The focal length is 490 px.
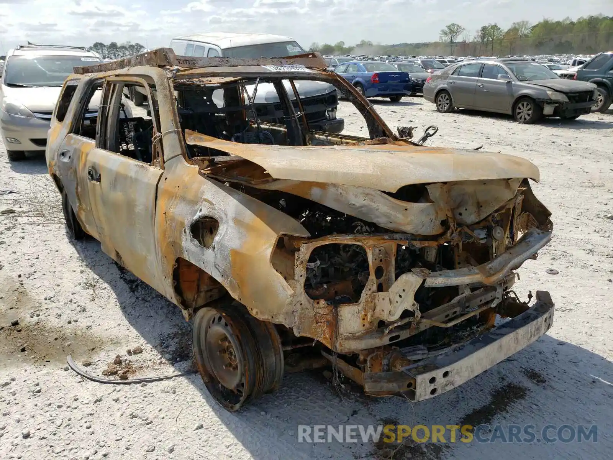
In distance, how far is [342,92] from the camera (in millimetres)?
4332

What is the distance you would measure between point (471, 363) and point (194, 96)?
123 inches

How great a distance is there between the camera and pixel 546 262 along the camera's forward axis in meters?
4.74

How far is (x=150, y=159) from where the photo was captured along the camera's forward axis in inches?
166

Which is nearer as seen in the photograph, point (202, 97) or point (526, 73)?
point (202, 97)

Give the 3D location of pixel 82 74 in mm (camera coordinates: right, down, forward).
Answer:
(-2235, -1544, 4922)

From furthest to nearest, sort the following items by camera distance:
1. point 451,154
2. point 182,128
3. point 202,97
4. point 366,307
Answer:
point 202,97 → point 182,128 → point 451,154 → point 366,307

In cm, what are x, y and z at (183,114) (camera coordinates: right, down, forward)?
(-100, -95, 404)

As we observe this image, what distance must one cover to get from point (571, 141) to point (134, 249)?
9914mm

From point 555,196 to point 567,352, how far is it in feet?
13.1

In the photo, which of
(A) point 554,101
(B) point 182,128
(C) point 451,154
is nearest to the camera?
(C) point 451,154

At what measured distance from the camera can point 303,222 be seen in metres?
2.86

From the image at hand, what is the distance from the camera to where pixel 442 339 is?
277 cm

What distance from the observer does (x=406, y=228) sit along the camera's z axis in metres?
2.38

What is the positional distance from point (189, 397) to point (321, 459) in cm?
93

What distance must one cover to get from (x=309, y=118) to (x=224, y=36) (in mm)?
2796

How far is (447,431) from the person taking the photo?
8.87ft

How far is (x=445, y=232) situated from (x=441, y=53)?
73311 mm

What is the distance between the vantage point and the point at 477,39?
2557 inches

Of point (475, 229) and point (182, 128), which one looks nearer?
point (475, 229)

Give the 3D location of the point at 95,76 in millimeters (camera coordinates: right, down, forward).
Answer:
(-1864, -1359, 4375)

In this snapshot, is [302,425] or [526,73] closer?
[302,425]

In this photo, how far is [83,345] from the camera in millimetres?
3535
